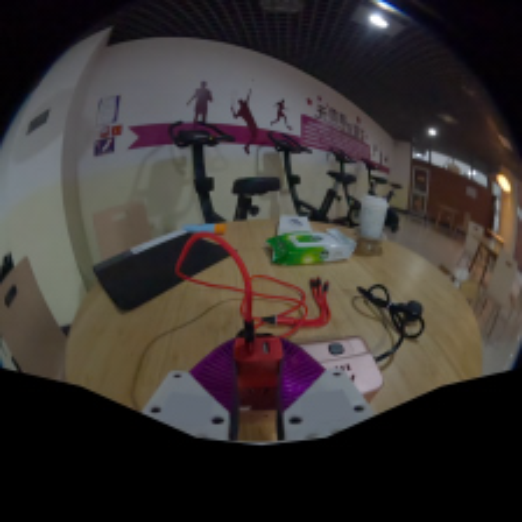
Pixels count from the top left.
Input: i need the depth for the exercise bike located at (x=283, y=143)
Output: 191.6 cm
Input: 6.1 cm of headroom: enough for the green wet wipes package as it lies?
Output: yes
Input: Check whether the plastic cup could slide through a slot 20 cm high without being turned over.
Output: yes
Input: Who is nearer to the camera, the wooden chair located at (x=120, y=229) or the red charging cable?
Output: the red charging cable
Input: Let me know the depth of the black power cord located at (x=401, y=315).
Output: 26.8 cm
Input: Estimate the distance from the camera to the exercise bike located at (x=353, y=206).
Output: 289.0 cm
